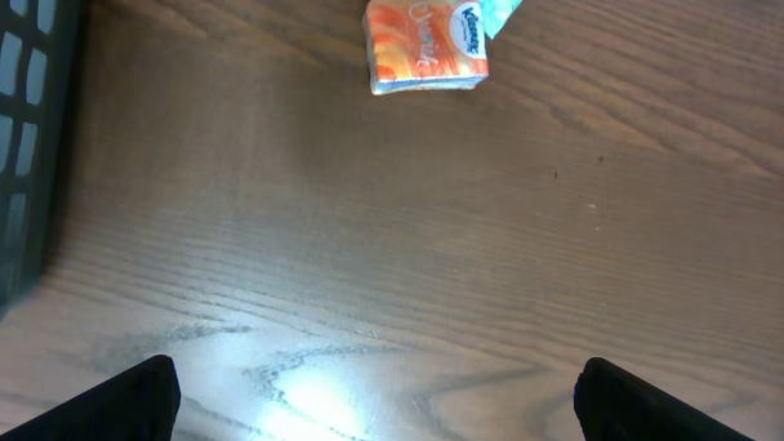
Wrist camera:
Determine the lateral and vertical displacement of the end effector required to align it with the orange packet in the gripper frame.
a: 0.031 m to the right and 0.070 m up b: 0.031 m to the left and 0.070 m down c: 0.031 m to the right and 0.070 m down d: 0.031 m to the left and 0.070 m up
a
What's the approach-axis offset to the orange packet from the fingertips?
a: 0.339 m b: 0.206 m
b
